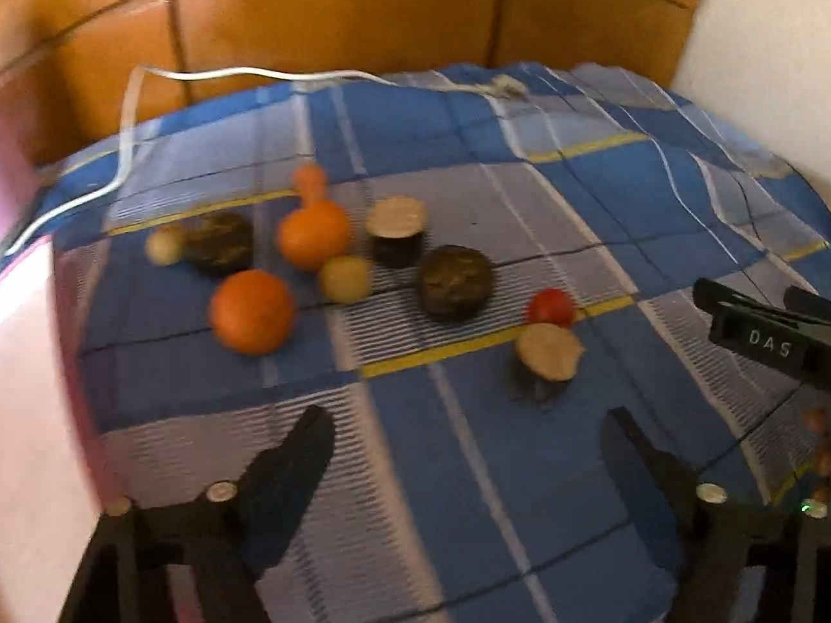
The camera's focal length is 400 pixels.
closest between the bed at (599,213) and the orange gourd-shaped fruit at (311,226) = orange gourd-shaped fruit
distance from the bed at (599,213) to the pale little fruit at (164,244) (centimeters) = 29.5
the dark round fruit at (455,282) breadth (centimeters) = 4.0
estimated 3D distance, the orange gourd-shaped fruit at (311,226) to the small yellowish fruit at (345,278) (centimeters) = 3.4
